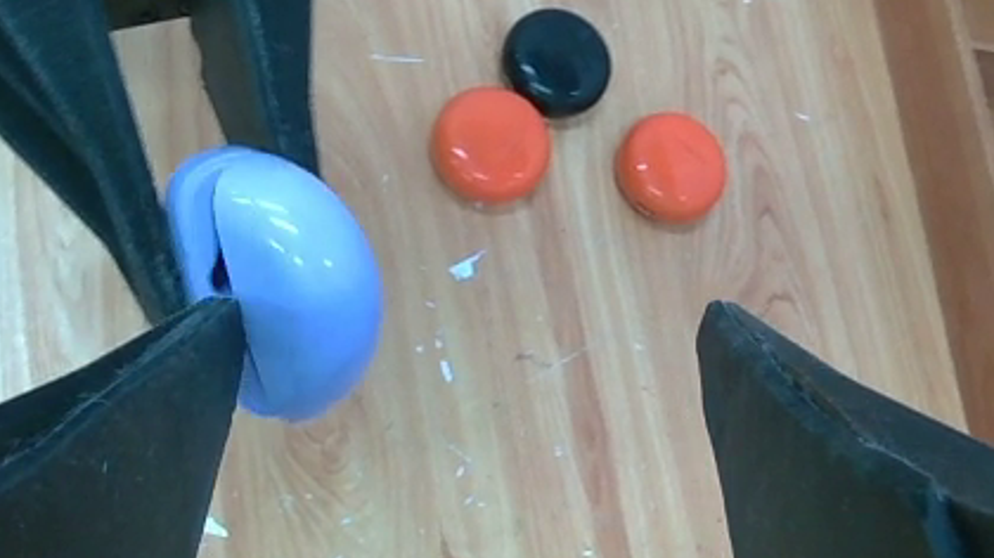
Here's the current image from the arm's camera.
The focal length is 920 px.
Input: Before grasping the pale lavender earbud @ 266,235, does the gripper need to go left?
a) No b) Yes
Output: b
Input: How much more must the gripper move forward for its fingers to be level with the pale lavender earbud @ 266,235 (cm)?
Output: 0.9 centimeters
